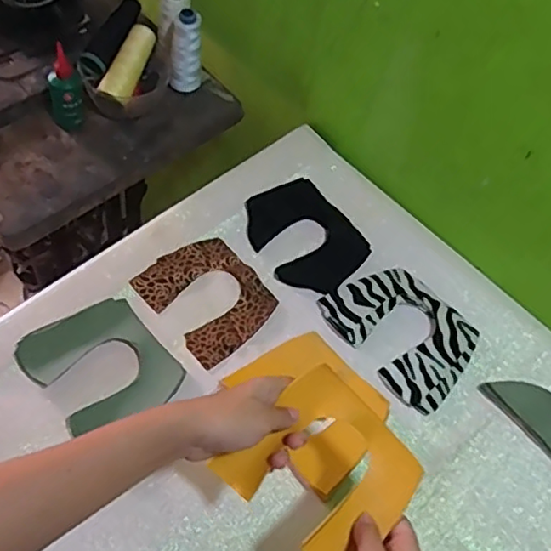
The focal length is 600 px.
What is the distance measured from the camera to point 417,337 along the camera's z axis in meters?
0.70

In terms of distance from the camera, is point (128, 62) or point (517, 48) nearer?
point (517, 48)

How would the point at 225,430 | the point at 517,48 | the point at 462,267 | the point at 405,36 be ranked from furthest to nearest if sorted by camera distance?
the point at 462,267, the point at 405,36, the point at 517,48, the point at 225,430

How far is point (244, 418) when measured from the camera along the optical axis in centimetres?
44.3

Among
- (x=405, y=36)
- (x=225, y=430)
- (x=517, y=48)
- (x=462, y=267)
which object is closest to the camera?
(x=225, y=430)

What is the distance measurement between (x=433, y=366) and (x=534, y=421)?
0.12 meters

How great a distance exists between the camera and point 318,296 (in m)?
0.71

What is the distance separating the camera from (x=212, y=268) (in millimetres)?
710

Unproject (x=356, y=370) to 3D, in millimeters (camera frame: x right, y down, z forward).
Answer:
(87, 106, 674)

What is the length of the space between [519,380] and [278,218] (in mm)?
334

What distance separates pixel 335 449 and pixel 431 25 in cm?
45.0

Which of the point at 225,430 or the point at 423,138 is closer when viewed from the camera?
the point at 225,430

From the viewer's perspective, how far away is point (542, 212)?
682mm

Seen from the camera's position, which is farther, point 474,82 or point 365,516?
point 474,82

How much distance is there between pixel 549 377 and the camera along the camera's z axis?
72.5 cm

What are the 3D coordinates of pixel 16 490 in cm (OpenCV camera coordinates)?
(-16.7, 13.9, 36.8)

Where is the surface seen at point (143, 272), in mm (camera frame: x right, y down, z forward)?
(-154, -3, 685)

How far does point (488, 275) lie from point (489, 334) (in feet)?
0.30

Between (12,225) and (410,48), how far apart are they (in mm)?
506

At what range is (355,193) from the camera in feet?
2.66

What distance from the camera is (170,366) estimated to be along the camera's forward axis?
638 millimetres

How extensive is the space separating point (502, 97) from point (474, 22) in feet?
0.26

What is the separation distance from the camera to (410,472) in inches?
19.02
